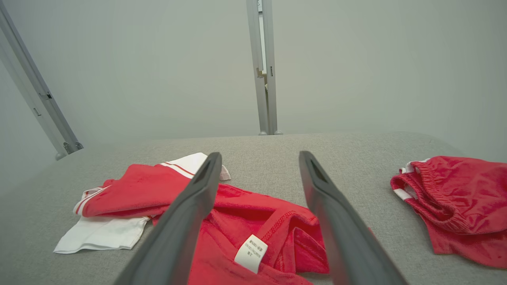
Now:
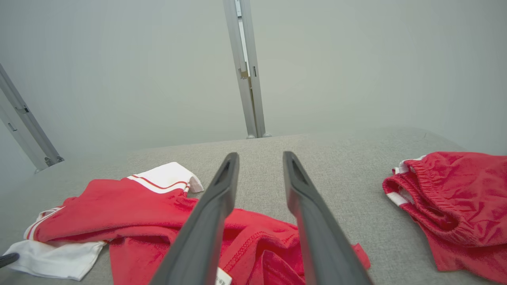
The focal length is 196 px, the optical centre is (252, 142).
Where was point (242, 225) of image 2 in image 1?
[271, 208]
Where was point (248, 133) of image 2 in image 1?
[261, 129]
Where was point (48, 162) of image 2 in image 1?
[66, 147]
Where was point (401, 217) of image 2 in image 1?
[405, 210]
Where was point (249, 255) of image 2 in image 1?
[285, 228]
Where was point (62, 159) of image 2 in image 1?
[81, 145]
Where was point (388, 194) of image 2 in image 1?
[395, 190]
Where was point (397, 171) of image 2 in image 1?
[403, 171]
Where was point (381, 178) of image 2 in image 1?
[389, 177]
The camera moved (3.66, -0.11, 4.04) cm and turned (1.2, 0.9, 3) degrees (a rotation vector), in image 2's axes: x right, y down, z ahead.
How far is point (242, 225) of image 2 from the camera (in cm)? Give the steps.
In image 1: (271, 208)
Lens distortion: small
With the camera's turn undone = (271, 208) rotated by (-1.2, -0.9, -3) degrees = (272, 211)
Shift in x = 272 − 242 = 30 px
Pixels from centre = 272 − 252 = 20 px
Depth = (focal length × move right − pixels from centre × move ahead) ÷ shift = (196 × 3.66 − 20 × 4.04) ÷ 30 = (717.36 − 80.8) ÷ 30 = 636.56 ÷ 30 = 21.2 cm
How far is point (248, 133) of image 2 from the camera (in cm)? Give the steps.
In image 1: (261, 129)
Lens distortion: small
With the camera's turn undone = (261, 129) rotated by (-1.2, -0.9, -3) degrees = (257, 133)
Shift in x = 257 − 248 = 9 px, too small to triangulate
Depth by eye ≈ 80.4 cm
